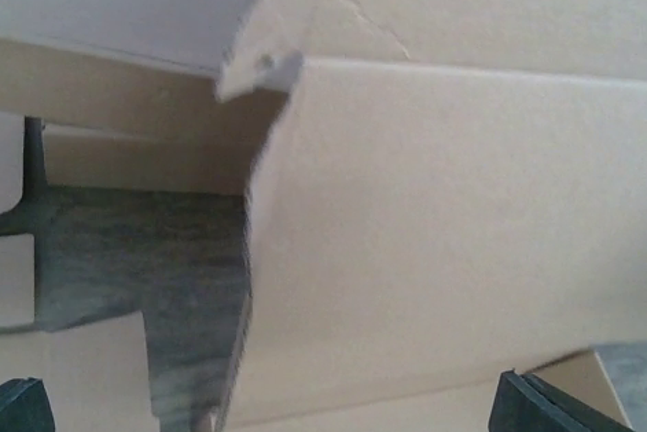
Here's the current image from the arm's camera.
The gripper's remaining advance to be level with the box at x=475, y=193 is 12.3 cm.
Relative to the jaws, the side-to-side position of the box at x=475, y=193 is 8.0 cm right.
